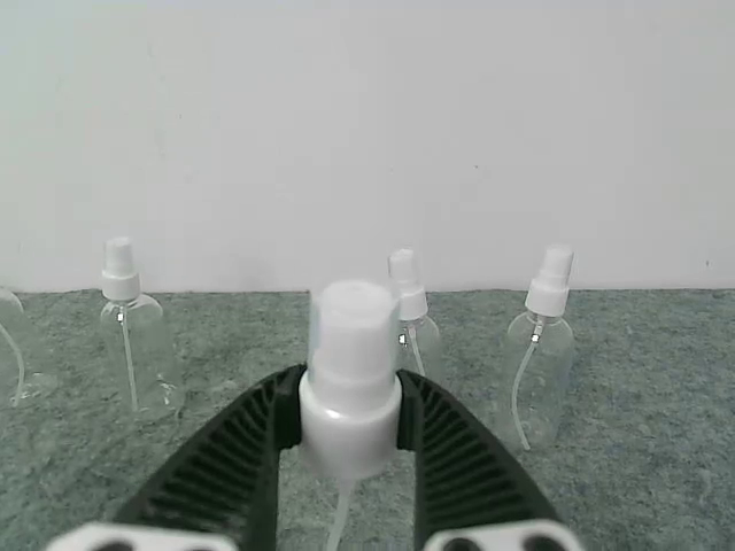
How far are pixel [688, 200] and pixel [532, 96] from each other in millimeters?
157 mm.

Pixel [688, 200] closer than 200 mm to the lens? (yes/no)
No.

How far is it from pixel [411, 113] over to pixel [360, 111] in millimeters?
41 mm.

Report the point-to-point distance between pixel [688, 335] and pixel [555, 243]. In millimeters, please.
123 mm.

What is the depth value of pixel [532, 96] in millimeters?
395 mm.

